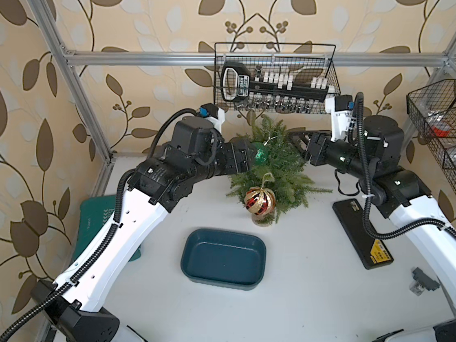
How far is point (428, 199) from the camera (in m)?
0.501
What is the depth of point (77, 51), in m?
0.940
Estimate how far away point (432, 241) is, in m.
0.462
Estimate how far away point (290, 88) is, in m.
0.840
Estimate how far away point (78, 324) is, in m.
0.387
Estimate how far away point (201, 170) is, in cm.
54.2
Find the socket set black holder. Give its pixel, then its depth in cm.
(279, 86), 84.1 cm
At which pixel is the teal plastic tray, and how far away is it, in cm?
(239, 262), 94.0 cm
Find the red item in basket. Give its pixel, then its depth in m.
(437, 131), 0.828 m
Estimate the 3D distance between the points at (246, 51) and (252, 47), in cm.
2.3
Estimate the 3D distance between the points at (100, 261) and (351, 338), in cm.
70.1
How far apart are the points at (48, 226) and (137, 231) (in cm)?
61.8
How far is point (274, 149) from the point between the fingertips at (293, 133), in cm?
8.1
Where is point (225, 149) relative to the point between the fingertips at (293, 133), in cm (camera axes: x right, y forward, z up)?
-15.5, -9.6, -4.8
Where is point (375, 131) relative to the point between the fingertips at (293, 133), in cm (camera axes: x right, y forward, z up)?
10.2, -18.4, -2.7
